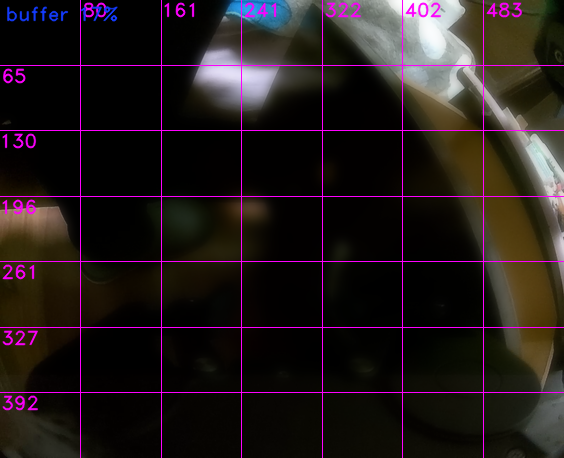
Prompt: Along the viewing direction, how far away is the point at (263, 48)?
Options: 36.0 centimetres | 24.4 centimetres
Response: 24.4 centimetres

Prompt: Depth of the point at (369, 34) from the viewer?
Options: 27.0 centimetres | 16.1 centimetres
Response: 27.0 centimetres

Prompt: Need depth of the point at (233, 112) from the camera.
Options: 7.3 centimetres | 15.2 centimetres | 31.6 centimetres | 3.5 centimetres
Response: 31.6 centimetres

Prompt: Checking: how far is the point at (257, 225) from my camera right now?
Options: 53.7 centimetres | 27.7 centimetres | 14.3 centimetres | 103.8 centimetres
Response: 53.7 centimetres

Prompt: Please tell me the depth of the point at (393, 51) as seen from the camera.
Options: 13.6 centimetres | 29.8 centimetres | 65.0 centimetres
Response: 29.8 centimetres

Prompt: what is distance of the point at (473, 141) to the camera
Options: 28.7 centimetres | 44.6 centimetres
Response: 28.7 centimetres

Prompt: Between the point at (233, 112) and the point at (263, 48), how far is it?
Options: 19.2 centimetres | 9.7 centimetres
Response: 9.7 centimetres

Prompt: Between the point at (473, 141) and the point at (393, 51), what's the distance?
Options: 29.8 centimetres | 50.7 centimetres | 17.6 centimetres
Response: 17.6 centimetres

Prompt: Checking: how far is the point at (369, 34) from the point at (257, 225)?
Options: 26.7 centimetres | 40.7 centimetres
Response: 40.7 centimetres

